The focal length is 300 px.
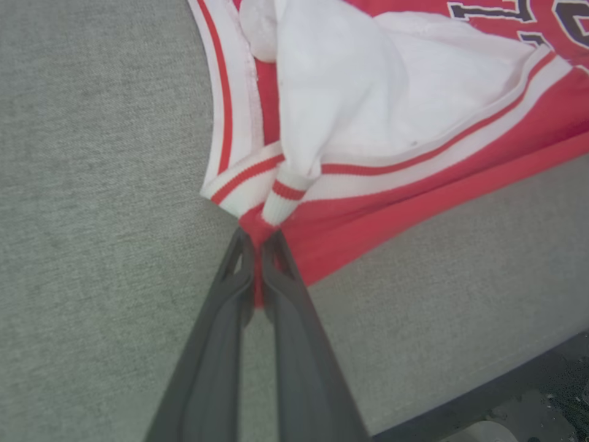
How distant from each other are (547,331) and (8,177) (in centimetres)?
25.5

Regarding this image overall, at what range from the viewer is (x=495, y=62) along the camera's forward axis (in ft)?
0.48

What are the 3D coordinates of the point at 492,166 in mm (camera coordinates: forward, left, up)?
(153, -99, 27)

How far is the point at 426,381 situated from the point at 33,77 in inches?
8.80

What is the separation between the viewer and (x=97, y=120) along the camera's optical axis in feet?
0.40

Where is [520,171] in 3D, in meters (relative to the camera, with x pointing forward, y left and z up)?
(0.159, -0.117, 0.026)

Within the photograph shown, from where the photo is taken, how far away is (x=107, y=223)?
0.12 meters

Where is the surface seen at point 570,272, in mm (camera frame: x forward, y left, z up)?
(160, -143, -27)

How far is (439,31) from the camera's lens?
150 millimetres

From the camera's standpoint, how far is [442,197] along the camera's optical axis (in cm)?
14.2

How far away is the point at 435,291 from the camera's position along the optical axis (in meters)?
0.14

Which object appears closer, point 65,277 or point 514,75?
point 65,277

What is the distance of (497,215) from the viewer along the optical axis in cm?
15.5

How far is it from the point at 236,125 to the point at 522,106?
13.6 cm

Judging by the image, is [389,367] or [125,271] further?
[389,367]

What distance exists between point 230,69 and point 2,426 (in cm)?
17.2

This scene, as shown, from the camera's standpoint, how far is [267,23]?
0.398 feet

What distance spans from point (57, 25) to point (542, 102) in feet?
0.79

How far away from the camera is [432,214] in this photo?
14.5cm

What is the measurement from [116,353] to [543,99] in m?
0.23

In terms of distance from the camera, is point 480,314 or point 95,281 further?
point 480,314
